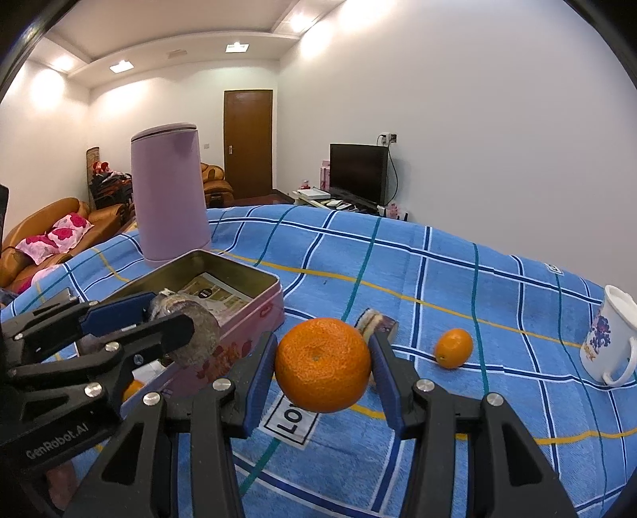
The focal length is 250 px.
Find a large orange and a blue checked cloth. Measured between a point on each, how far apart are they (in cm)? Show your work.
Large orange: pixel (323, 365), depth ≈ 9.8 cm
Blue checked cloth: pixel (458, 287), depth ≈ 28.4 cm
Gap across the image ≈ 17.9 cm
Depth gap = 28.4 - 9.8 = 18.6 cm
Straight-line distance = √(gap across the image² + depth gap²) = √(17.9² + 18.6²) = 25.8 cm
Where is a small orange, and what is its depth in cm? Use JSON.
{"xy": [454, 348], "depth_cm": 18.6}
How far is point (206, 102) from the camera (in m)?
3.021
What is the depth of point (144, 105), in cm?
250.3
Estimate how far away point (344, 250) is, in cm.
34.0
